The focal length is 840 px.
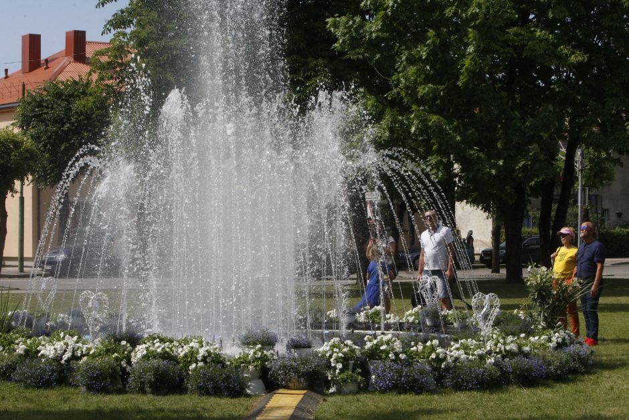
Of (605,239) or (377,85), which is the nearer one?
(377,85)

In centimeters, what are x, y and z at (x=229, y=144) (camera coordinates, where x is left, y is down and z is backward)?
(139, -107, -1388)

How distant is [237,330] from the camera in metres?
10.6

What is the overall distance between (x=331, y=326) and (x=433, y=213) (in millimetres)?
2258

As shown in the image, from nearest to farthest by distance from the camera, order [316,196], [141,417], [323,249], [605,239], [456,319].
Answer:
[141,417], [456,319], [316,196], [323,249], [605,239]

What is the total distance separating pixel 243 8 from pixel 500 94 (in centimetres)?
738

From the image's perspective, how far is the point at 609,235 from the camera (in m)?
48.6

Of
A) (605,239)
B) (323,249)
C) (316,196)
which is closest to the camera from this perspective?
(316,196)

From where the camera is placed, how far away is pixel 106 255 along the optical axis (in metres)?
40.6

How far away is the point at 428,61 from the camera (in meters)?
20.3

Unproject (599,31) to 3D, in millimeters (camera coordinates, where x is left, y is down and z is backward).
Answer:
(-7407, -4629, -21906)

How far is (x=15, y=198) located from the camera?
4862 cm

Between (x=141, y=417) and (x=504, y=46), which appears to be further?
(x=504, y=46)

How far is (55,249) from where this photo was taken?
40562 mm

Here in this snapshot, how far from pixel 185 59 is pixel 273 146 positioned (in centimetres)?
1003

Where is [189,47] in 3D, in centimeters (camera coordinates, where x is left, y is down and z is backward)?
(363, -474, -2456)

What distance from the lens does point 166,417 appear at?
715cm

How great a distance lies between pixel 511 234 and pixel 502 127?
19.2 ft

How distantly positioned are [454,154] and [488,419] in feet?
45.2

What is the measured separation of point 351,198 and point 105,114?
45.4ft

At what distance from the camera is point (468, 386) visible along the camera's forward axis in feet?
27.2

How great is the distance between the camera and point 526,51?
20.2m

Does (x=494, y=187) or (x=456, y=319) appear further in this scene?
(x=494, y=187)
